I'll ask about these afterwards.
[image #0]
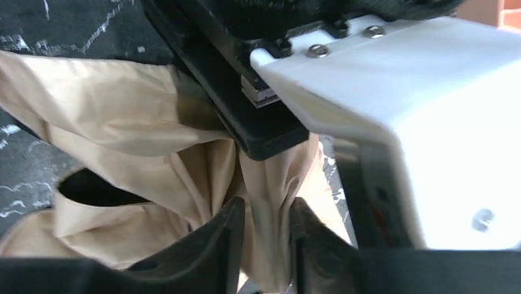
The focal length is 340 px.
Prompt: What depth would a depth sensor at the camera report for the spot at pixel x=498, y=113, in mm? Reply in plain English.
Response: The spot at pixel x=498, y=113 sits about 63 mm away.

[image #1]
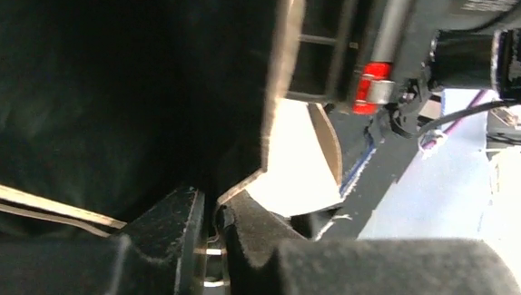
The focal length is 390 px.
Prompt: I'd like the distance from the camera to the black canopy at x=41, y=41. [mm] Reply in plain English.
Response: 130 mm, roughly.

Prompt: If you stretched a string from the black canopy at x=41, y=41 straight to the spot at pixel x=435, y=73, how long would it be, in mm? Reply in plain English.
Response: roughly 379 mm

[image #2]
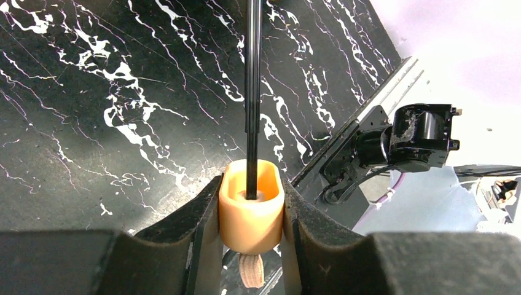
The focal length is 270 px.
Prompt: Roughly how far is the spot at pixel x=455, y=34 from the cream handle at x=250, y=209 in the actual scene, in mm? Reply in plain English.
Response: About 605 mm, straight-line.

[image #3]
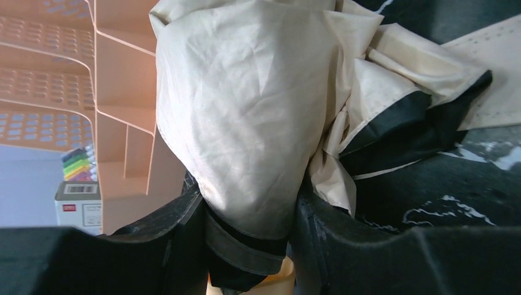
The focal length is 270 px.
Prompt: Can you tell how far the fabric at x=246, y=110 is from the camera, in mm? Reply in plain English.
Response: Approximately 91 mm.

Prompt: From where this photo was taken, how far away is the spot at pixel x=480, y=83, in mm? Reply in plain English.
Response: Maybe 81 mm.

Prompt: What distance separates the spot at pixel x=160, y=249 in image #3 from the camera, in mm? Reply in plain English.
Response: The spot at pixel x=160, y=249 in image #3 sits about 65 mm away.

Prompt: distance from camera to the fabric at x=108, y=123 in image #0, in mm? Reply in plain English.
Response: Looks like 150 mm.

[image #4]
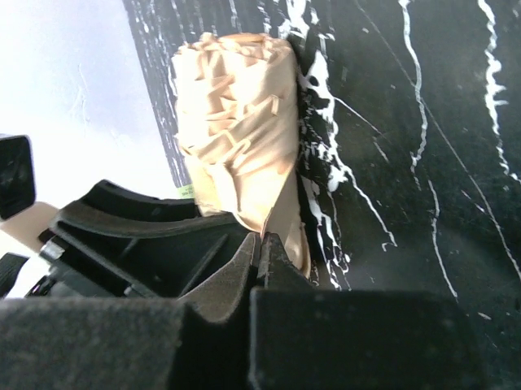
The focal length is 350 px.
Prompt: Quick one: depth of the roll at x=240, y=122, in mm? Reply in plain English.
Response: Estimated at 174 mm.

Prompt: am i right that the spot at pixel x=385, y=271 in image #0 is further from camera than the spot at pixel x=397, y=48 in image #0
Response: no

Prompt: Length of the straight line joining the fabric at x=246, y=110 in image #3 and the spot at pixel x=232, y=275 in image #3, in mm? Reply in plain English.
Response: My estimate is 76 mm.

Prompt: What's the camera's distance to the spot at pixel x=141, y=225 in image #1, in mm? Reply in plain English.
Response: Roughly 88 mm.

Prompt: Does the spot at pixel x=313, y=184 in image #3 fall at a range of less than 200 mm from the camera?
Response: yes

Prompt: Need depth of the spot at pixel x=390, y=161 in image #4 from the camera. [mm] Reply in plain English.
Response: Maybe 140 mm.

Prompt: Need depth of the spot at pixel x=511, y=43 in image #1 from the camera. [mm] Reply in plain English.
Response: 364 mm.

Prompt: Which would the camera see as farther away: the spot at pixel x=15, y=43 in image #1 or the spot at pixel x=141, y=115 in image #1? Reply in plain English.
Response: The spot at pixel x=141, y=115 in image #1 is further.

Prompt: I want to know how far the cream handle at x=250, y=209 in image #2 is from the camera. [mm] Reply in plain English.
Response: About 110 mm from the camera.

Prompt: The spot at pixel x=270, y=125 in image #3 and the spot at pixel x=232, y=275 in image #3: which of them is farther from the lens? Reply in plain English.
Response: The spot at pixel x=232, y=275 in image #3, by depth.

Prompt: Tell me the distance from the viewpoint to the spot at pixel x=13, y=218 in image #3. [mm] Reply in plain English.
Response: Maybe 506 mm.

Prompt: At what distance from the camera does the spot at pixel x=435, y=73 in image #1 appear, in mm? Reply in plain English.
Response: The camera is 410 mm from the spot at pixel x=435, y=73 in image #1.

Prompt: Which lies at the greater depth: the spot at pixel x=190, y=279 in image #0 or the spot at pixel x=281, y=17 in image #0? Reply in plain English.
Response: My answer is the spot at pixel x=281, y=17 in image #0.

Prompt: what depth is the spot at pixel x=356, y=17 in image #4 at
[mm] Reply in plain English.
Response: That's 137 mm.

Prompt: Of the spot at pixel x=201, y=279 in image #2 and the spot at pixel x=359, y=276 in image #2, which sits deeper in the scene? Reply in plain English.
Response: That would be the spot at pixel x=201, y=279 in image #2.

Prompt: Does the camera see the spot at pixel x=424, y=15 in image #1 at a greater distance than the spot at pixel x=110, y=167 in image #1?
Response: no

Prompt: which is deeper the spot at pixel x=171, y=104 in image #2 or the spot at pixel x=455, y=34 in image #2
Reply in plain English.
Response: the spot at pixel x=455, y=34 in image #2

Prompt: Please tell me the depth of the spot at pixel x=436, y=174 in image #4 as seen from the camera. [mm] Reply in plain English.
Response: Close to 120 mm.

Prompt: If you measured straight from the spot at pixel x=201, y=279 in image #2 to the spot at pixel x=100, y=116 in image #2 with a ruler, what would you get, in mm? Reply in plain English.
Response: Around 254 mm.

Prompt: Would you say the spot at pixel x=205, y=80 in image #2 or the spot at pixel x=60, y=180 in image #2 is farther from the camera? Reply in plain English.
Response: The more distant is the spot at pixel x=205, y=80 in image #2.

